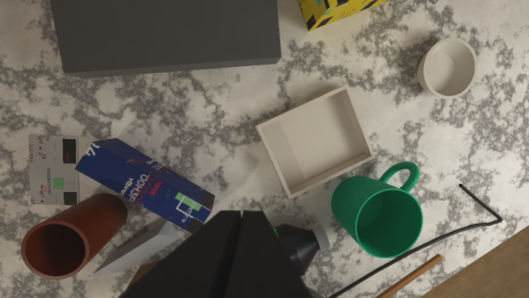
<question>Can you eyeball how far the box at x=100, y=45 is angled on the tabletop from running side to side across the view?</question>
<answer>roughly 6°</answer>
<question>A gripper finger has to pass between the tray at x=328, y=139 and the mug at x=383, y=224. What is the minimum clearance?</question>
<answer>roughly 1.7 centimeters</answer>
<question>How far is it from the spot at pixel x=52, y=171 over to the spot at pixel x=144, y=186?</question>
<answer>roughly 13.8 centimeters</answer>
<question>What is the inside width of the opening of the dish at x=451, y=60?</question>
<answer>roughly 7.0 centimeters</answer>
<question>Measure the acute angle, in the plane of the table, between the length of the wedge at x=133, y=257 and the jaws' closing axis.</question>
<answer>roughly 31°</answer>
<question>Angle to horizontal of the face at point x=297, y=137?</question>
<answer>roughly 0°</answer>
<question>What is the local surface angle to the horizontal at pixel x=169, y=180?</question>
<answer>roughly 90°</answer>
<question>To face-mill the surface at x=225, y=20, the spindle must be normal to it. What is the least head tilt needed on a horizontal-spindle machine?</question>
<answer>roughly 90°</answer>
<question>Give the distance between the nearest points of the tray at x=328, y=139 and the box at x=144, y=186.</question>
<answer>roughly 8.7 centimeters</answer>
